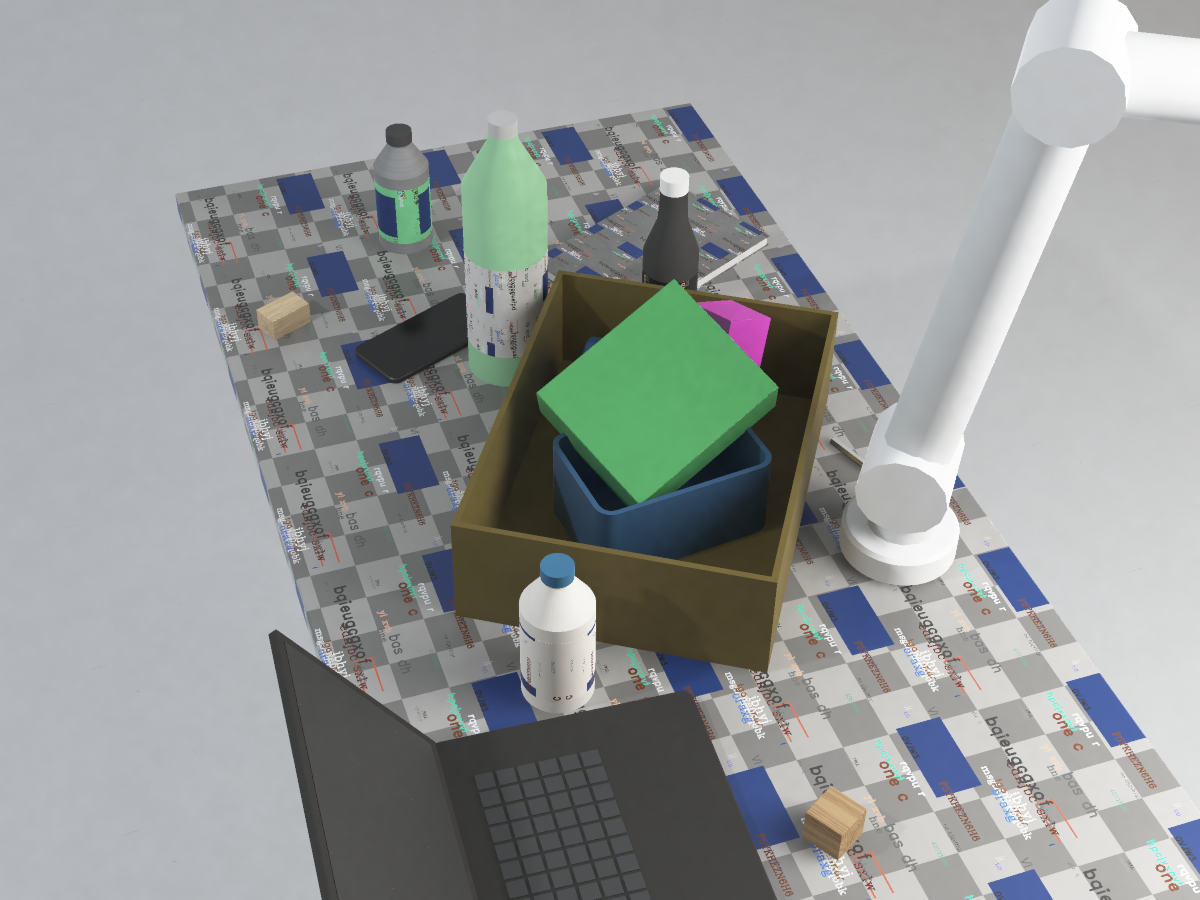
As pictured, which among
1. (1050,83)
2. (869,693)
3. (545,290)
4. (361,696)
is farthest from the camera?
(545,290)

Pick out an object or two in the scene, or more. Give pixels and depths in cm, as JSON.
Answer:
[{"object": "box", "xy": [657, 397], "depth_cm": 178.2}, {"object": "bottle", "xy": [402, 193], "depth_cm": 212.8}]

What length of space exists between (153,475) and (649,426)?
145.8 cm

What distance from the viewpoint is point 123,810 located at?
2.511 meters

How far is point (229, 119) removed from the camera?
3806 mm

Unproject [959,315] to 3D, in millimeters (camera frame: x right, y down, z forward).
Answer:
(310, -116, 1593)

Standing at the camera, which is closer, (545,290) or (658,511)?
(658,511)

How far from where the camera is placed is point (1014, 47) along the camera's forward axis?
4.064m

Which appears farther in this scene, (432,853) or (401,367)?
(401,367)

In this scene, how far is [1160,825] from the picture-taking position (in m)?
1.585

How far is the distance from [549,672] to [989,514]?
149.3 centimetres

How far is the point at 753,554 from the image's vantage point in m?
1.818

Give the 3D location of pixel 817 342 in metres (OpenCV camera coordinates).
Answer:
(0.229, -0.113, 1.942)

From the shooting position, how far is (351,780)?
4.704 feet

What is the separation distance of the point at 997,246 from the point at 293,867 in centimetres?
137.7

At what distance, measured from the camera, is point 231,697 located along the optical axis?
2661mm

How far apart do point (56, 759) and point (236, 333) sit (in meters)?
0.832

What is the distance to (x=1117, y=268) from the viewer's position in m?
3.461
